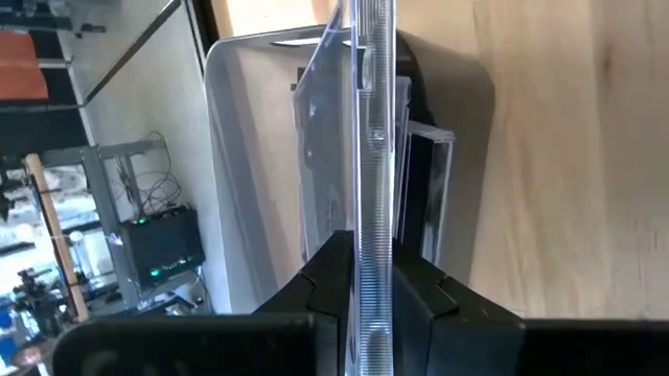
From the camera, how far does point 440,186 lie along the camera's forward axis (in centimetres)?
16.5

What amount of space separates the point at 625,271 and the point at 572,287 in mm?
22

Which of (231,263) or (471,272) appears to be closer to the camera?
(471,272)

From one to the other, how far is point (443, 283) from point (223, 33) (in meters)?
0.295

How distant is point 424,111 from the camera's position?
18.0 cm

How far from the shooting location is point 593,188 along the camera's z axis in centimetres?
13.8

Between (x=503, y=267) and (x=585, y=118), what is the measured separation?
7.9cm

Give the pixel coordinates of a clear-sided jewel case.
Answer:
[373, 157]

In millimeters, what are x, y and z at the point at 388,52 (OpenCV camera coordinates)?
(12, -32, 77)

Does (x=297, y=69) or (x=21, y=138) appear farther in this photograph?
(x=21, y=138)

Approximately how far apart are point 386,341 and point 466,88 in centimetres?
12.9

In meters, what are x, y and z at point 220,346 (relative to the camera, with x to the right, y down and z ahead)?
(-0.012, 0.016, 0.034)

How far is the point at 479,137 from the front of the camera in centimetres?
16.5

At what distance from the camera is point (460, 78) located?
0.164m

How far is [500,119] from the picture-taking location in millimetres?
156

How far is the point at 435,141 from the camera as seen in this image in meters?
0.162

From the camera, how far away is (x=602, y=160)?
0.439ft

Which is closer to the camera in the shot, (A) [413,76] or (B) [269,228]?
(A) [413,76]
